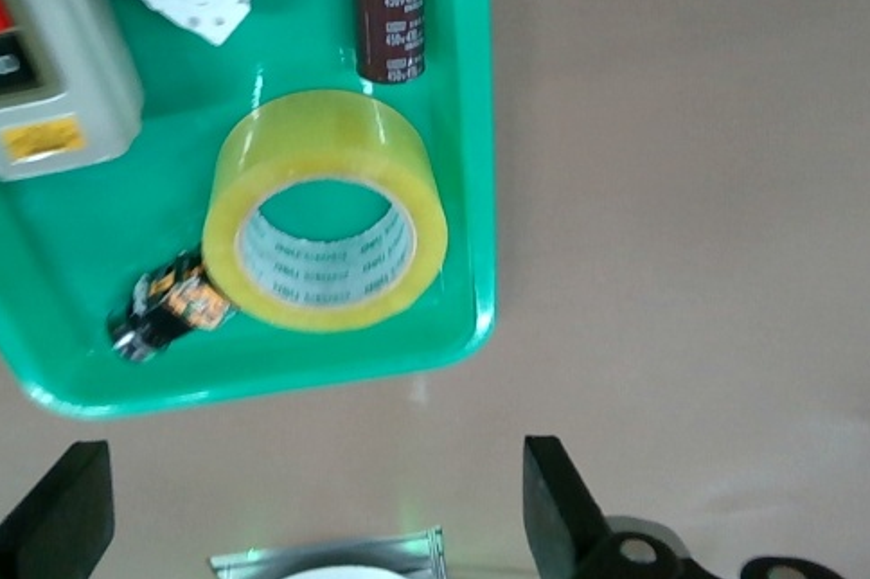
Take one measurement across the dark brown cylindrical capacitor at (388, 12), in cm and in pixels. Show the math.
Actual size ≈ 2.6 cm
Edge pixels: (356, 12), (423, 12)
Apparent size = 423 − 356 = 67 px
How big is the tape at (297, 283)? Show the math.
Actual size ≈ 11.9 cm
Edge pixels: (325, 90), (325, 331)
Apparent size = 331 − 90 = 241 px
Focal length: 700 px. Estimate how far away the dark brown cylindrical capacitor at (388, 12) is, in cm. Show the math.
Depth = focal length × actual size ÷ apparent size = 700 × 2.6 ÷ 67 = 27.2 cm
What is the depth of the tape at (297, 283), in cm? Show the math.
Depth = focal length × actual size ÷ apparent size = 700 × 11.9 ÷ 241 = 34.6 cm
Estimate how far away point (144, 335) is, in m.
0.364
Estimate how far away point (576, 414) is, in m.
0.492
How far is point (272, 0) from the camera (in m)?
0.294
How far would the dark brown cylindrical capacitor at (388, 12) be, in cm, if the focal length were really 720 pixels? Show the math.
Depth = focal length × actual size ÷ apparent size = 720 × 2.6 ÷ 67 = 27.9 cm
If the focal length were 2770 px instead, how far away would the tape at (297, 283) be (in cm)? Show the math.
Depth = focal length × actual size ÷ apparent size = 2770 × 11.9 ÷ 241 = 136.8 cm
